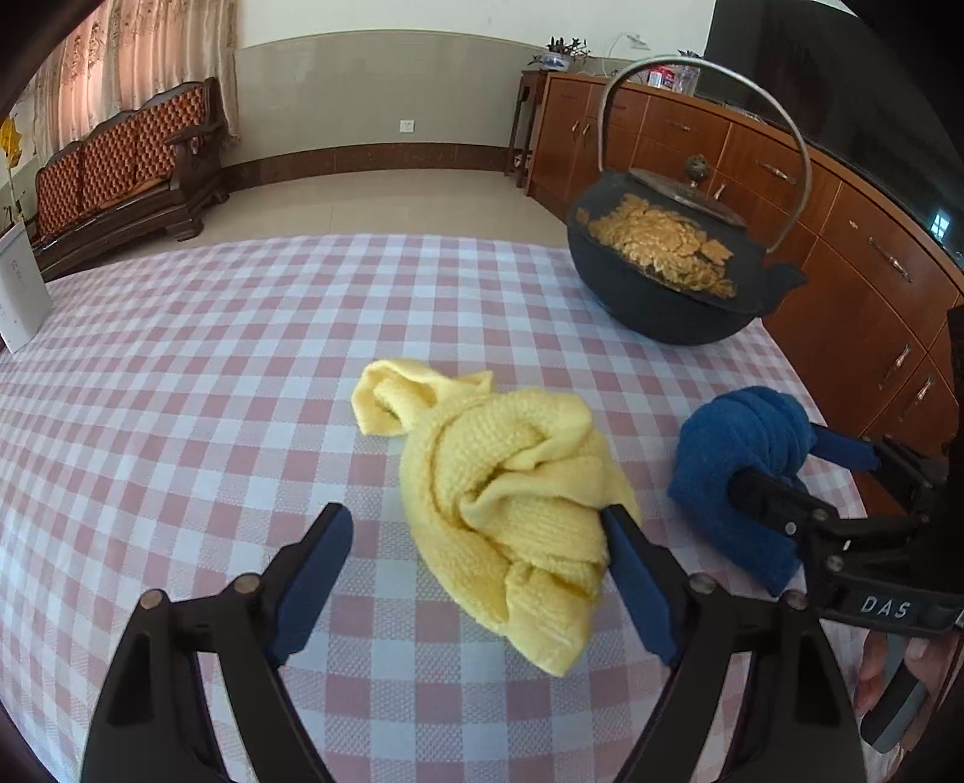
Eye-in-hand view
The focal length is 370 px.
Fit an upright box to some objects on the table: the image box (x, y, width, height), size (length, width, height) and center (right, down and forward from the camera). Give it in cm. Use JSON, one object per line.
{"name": "yellow towel", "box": [352, 360, 287, 316], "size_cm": [12.1, 5.8, 5.4], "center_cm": [-0.7, 2.7, 11.3]}

